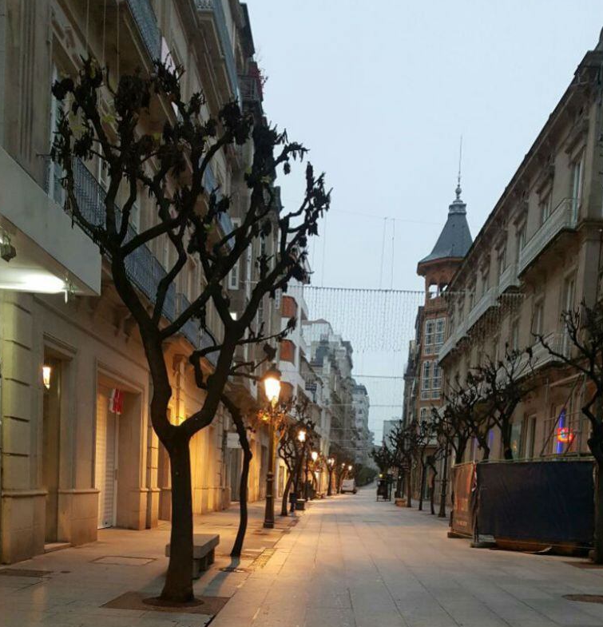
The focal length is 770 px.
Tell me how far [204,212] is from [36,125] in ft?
39.9

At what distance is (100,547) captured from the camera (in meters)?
13.2

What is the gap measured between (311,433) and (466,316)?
12700 millimetres

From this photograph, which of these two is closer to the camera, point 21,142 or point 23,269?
point 23,269

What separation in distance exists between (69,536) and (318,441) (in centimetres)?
6567

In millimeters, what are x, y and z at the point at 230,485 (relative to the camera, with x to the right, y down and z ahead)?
(-3294, 7954, 35700)

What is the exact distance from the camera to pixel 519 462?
16.7m

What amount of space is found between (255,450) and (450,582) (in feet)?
104

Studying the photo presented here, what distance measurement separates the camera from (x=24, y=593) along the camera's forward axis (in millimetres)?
8344

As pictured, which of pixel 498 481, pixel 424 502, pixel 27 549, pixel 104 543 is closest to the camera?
pixel 27 549

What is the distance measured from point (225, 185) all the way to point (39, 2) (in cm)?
1924

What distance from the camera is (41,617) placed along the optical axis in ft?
23.7

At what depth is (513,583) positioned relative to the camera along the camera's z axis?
11.3 metres

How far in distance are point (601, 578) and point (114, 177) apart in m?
9.90

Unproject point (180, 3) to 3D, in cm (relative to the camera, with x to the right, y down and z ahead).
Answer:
(-321, -820, 2036)

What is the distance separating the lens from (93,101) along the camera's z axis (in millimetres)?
8277

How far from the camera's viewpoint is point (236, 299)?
31195 millimetres

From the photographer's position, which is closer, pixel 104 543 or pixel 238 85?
pixel 104 543

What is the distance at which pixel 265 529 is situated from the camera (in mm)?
20075

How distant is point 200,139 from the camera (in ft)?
27.8

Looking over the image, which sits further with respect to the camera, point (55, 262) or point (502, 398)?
point (502, 398)

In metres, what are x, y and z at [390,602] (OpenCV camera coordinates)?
(1.07, 3.44, 9.19)

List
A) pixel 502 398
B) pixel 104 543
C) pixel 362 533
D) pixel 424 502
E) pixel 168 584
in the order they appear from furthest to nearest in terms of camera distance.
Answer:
pixel 424 502 → pixel 502 398 → pixel 362 533 → pixel 104 543 → pixel 168 584
